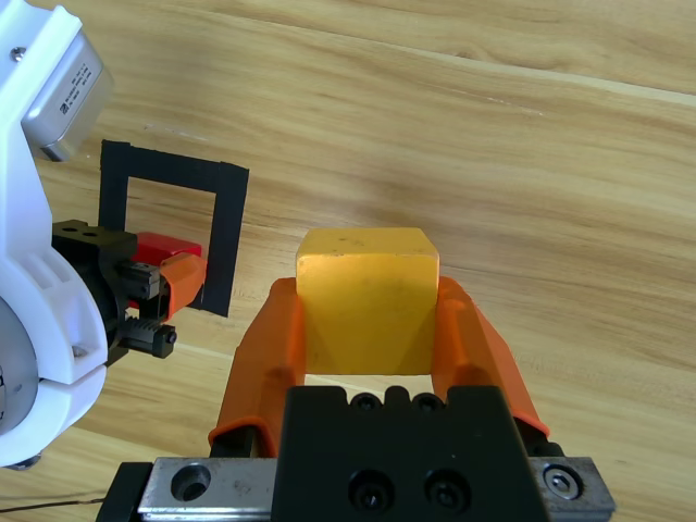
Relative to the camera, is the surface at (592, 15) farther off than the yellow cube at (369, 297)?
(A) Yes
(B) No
(A) Yes
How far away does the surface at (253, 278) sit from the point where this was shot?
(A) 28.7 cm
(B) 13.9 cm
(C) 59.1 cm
(A) 28.7 cm
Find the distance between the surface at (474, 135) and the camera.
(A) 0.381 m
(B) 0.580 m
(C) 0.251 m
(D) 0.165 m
(C) 0.251 m
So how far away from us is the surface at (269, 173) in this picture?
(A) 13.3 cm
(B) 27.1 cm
(B) 27.1 cm
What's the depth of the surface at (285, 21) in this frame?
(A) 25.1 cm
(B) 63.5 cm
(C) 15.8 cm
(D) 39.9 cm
(A) 25.1 cm
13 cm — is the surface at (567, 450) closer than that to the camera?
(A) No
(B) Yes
(A) No
